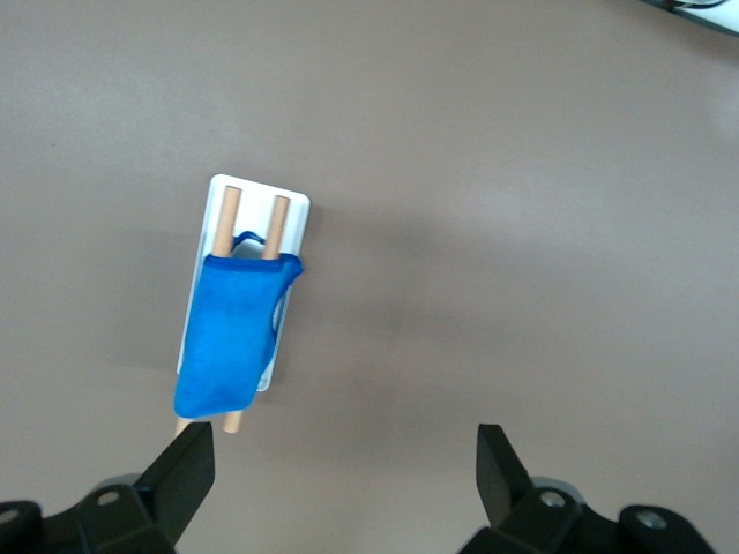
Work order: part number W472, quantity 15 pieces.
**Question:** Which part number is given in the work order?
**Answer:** The part number is W472.

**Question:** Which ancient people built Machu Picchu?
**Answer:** The Inca

**Question:** Does the point at (x=19, y=407) lie farther from the camera than the rods at (x=229, y=212)? (yes/no)
**Answer:** yes

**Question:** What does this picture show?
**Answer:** A piece of blue fabric is fitted over two wooden rods on a white board, with black gripper jaws at the bottom of the view.

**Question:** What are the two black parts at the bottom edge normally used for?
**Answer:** Gripping and picking things up

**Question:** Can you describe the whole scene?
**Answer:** A white board with rounded corners lies on a plain greyish-beige surface, with two wooden rods and a piece of blue fabric over it. Two black gripper jaws reach in from the bottom edge, and part of another object shows in the top right corner. The rest of the surface is mostly empty, with soft shadows.

